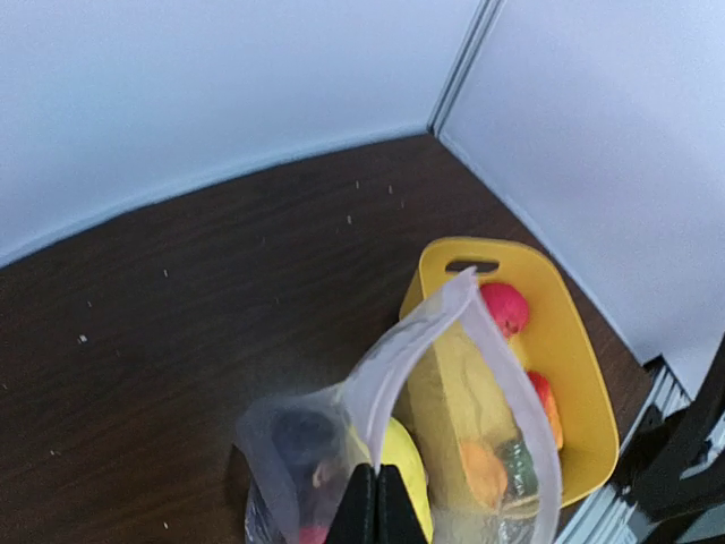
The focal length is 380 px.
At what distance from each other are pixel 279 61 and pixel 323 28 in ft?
0.273

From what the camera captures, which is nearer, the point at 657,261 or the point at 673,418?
the point at 673,418

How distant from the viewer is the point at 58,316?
0.369 meters

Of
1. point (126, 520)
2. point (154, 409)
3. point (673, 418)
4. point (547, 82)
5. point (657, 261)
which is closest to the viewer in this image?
point (126, 520)

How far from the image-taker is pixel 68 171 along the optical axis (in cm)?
38.7

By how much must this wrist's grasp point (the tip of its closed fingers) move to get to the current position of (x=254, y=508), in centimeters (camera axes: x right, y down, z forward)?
(-11.9, 17.1, 23.1)

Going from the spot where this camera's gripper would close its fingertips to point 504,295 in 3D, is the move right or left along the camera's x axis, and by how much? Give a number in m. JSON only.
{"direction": "right", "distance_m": 0.177}

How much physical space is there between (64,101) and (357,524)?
0.519 m

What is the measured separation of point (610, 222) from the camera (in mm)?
601

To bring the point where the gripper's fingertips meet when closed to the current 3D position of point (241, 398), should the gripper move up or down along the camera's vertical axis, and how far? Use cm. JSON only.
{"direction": "down", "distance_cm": 7.3}

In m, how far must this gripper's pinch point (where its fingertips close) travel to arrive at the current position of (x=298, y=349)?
0.361

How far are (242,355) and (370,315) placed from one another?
0.172 m

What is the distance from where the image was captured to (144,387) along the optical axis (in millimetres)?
363

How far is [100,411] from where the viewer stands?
33.1cm

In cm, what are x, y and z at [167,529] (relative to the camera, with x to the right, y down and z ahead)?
(-20.5, 24.6, 28.9)

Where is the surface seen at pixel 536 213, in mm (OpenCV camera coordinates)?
(337, -144, 724)

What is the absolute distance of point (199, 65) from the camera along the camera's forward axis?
411mm

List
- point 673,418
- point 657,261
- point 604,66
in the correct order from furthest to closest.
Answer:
point 657,261 → point 604,66 → point 673,418

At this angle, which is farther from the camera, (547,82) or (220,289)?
(547,82)

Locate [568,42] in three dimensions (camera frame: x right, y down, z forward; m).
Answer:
(0.350, -0.430, 0.525)

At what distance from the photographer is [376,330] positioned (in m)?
0.485

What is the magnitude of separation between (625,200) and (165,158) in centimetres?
75.6

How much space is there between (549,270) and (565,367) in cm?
12.9

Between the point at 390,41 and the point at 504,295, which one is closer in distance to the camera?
the point at 504,295

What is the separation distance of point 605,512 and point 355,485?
1.783 ft

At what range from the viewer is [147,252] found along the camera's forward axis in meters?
0.457

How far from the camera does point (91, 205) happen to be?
44.8 centimetres
